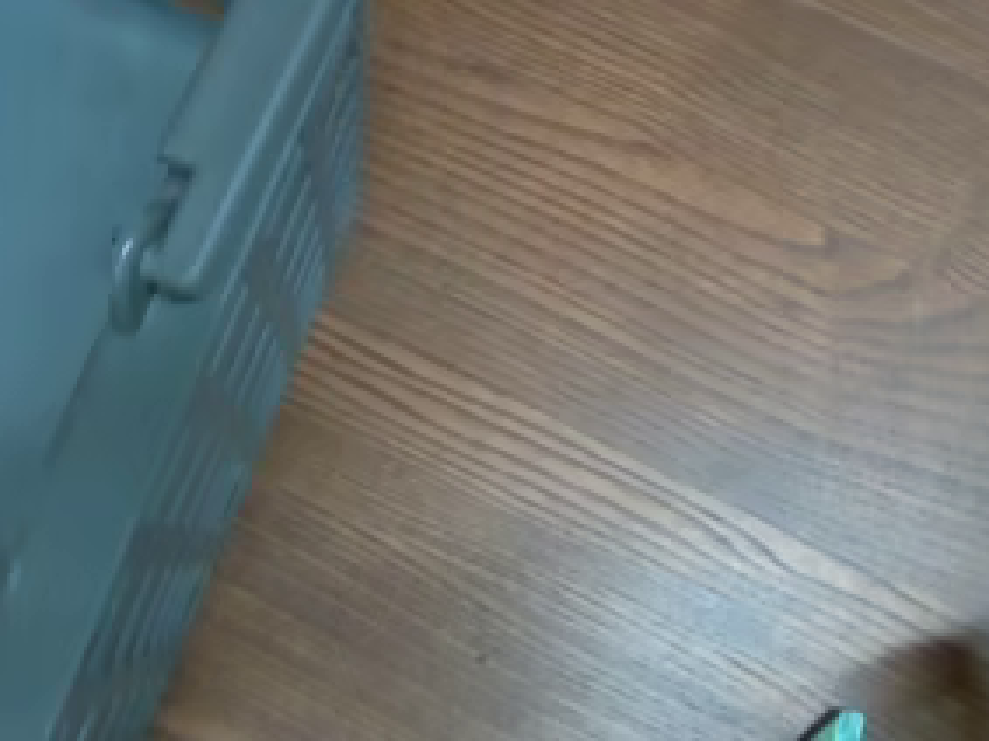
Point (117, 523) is 23.3 centimetres above the table.
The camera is 45.0 centimetres above the table.
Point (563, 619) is 0.0 centimetres above the table.
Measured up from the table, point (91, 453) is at 23.6 centimetres.
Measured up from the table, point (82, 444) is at 23.6 centimetres.
